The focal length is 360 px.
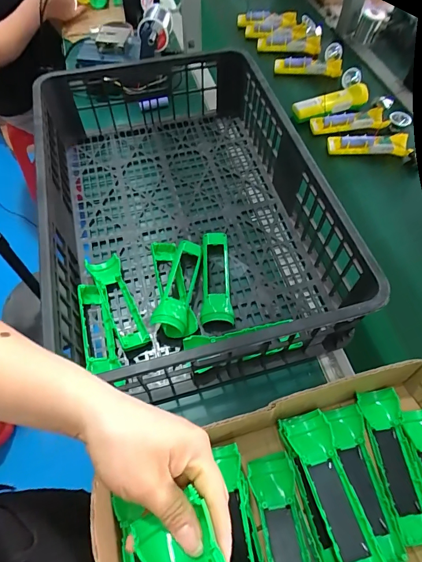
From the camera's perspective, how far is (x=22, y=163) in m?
1.452

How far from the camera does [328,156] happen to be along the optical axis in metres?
0.740

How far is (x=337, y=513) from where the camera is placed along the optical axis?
1.265ft

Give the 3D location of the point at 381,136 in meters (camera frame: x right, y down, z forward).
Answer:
(0.345, -0.293, 0.722)

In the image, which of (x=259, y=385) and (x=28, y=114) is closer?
(x=259, y=385)

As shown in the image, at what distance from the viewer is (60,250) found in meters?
0.511

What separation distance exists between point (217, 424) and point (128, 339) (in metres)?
0.178

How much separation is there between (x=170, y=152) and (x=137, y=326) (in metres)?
0.374

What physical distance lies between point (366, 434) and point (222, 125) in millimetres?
629

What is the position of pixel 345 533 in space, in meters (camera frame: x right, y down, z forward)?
(0.141, 0.264, 0.376)

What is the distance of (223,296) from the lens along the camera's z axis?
1.786 ft

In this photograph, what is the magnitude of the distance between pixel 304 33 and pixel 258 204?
1.817 feet

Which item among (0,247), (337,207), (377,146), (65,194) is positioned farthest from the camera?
(0,247)

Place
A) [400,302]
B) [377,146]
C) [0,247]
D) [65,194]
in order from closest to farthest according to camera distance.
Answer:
1. [65,194]
2. [377,146]
3. [400,302]
4. [0,247]

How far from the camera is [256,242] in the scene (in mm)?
616

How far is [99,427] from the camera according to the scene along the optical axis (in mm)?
234

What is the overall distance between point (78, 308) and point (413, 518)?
0.495 metres

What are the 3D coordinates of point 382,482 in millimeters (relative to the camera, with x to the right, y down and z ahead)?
(200, 235, 420)

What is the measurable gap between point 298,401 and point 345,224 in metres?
0.236

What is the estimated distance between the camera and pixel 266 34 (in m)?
0.893

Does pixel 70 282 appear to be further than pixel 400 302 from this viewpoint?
No

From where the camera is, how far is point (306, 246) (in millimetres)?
601
